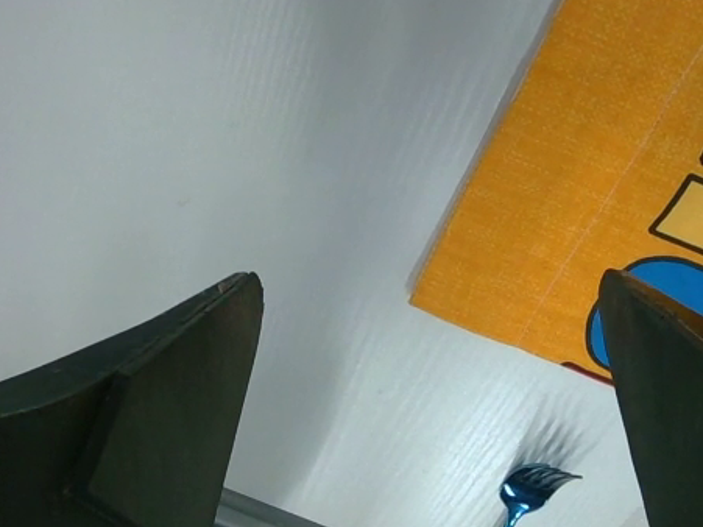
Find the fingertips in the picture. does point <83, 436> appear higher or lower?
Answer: lower
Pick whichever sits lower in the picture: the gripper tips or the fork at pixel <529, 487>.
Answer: the fork at pixel <529, 487>
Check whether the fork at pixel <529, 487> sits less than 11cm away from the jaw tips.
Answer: no
